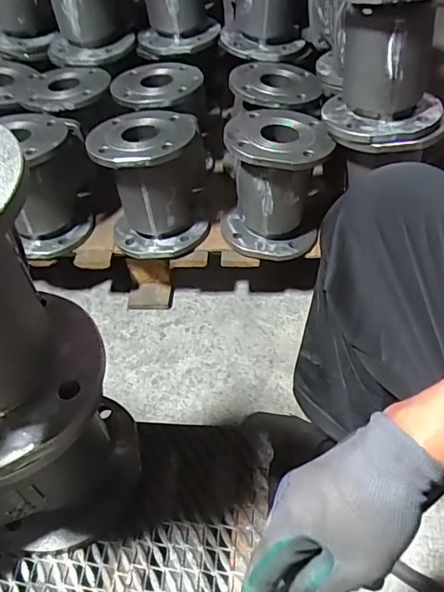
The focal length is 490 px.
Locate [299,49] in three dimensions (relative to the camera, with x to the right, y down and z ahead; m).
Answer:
(0.155, -0.496, 0.985)

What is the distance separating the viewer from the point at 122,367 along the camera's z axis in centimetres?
91.8

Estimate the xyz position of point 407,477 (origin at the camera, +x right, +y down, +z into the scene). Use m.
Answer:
(0.117, 0.115, 0.309)

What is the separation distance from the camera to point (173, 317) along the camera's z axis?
3.251 ft

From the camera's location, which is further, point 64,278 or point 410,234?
point 64,278

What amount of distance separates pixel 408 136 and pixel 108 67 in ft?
1.974

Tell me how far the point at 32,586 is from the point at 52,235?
1.995ft

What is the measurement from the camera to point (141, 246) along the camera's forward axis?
0.905 m

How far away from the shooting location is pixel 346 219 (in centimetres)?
45.1

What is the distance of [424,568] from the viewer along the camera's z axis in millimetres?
676

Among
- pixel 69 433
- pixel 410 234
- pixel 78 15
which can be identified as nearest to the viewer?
pixel 69 433

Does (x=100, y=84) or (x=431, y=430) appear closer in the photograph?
(x=431, y=430)

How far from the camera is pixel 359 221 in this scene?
44.5 cm

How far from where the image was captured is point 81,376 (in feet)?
1.349

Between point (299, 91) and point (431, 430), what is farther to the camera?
point (299, 91)

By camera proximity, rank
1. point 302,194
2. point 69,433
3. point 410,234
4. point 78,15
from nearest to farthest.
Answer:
point 69,433 → point 410,234 → point 302,194 → point 78,15

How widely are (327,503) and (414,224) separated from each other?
0.826 ft

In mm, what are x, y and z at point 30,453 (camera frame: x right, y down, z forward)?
(-142, 117, 371)

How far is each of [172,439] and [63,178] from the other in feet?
1.924

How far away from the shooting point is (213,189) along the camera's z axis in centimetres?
100.7

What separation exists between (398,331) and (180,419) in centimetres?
50.3

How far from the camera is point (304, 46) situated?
38.99 inches

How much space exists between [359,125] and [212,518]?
58.3 cm
